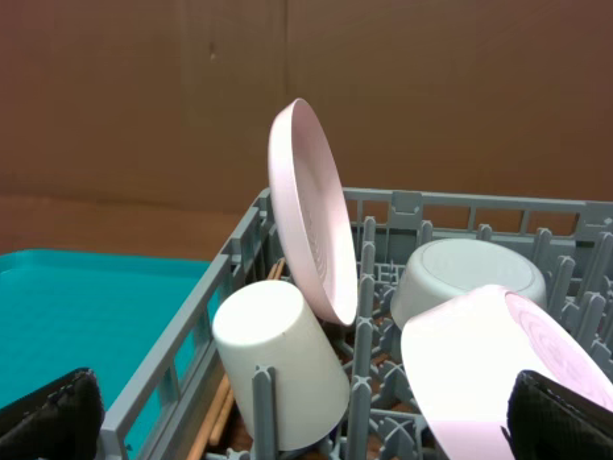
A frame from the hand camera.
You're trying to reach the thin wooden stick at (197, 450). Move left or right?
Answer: left
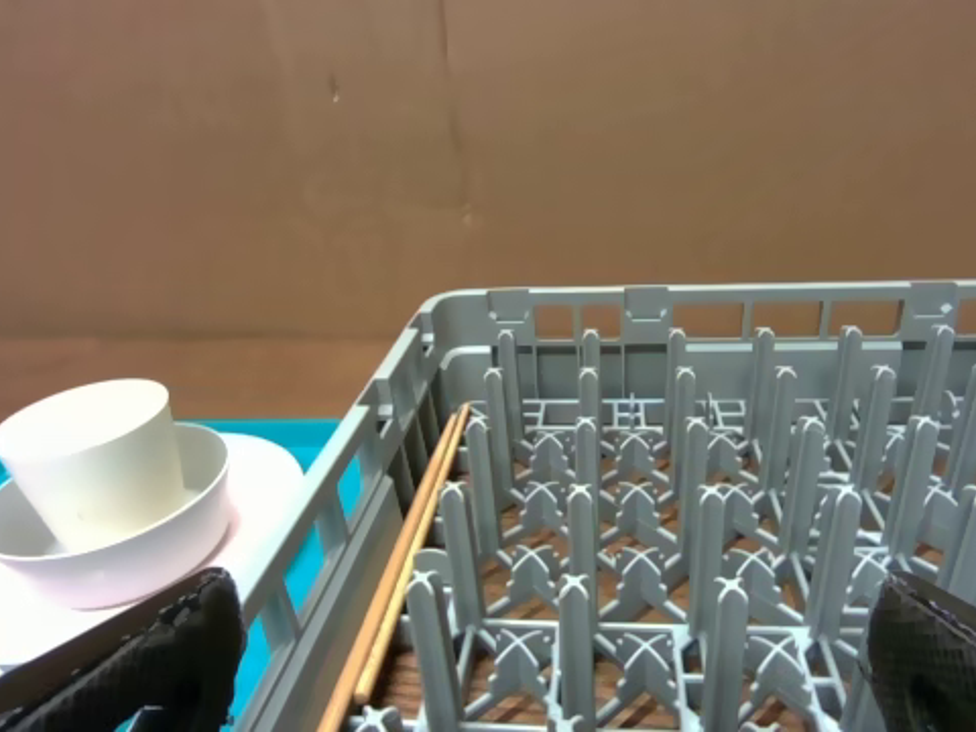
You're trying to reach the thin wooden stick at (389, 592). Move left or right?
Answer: left
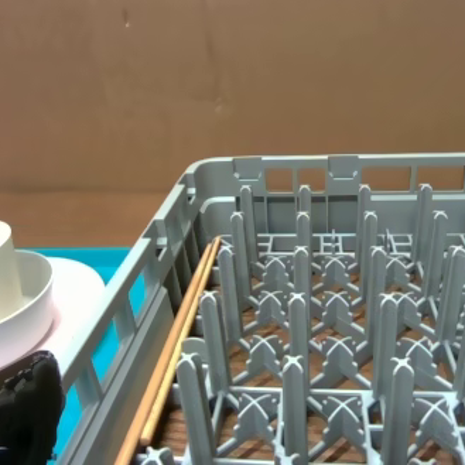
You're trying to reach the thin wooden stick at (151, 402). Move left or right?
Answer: left
